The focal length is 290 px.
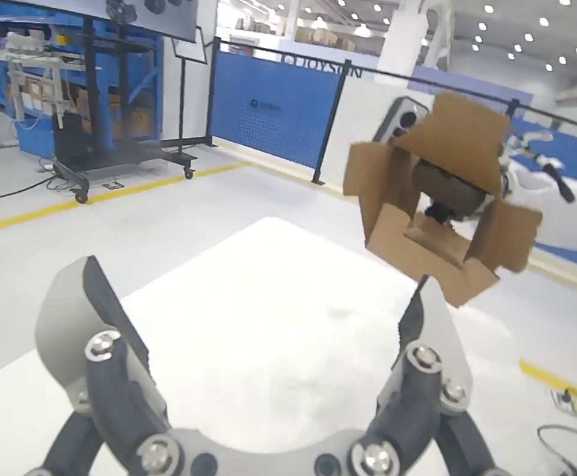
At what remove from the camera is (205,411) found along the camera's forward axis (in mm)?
288

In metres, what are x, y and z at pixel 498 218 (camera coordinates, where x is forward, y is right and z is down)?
(0.186, 0.132, -0.012)

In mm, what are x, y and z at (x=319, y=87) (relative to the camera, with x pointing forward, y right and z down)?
(3009, 302, -1495)

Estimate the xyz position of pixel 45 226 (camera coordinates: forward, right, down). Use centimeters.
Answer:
(149.6, -134.8, -7.2)

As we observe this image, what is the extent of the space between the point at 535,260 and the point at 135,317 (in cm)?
345.2

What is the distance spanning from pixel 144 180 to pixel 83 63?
0.86 metres

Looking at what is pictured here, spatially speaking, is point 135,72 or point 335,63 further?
point 335,63

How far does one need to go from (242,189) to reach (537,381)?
7.831 ft

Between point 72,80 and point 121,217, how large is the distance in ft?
4.35

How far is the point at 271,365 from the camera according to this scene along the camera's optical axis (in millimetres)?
365

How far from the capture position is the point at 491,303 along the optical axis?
6.143ft

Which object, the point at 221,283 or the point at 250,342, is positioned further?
the point at 221,283

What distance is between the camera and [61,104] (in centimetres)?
190.0

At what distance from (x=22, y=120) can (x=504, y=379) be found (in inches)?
143.45

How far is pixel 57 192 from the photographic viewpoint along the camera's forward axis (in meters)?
1.86

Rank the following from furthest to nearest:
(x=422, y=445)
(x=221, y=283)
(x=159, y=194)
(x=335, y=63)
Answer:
(x=335, y=63) → (x=159, y=194) → (x=221, y=283) → (x=422, y=445)

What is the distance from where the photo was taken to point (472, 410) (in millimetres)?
388

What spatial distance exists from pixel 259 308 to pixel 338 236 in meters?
1.84

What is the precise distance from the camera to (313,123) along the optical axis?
315.2 centimetres

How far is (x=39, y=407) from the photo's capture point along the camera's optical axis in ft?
0.80

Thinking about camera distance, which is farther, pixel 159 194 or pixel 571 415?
pixel 159 194

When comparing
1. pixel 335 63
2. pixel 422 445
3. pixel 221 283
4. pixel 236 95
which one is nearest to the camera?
pixel 422 445

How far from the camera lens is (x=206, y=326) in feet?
1.29
